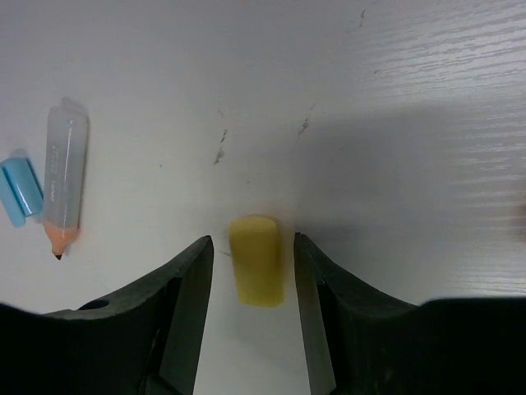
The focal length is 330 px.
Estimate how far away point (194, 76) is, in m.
0.150
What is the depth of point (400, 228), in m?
0.129
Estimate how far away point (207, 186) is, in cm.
16.3
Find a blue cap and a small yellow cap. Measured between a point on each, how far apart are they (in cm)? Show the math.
Blue cap: pixel (20, 188), depth: about 21.3 cm
Small yellow cap: pixel (256, 261), depth: about 14.7 cm
Gap in the image plane: about 16.2 cm
Depth gap = 21.3 - 14.7 = 6.6 cm
Straight-line distance = sqrt(gap in the image plane^2 + depth gap^2) = sqrt(16.2^2 + 6.6^2) = 17.5 cm
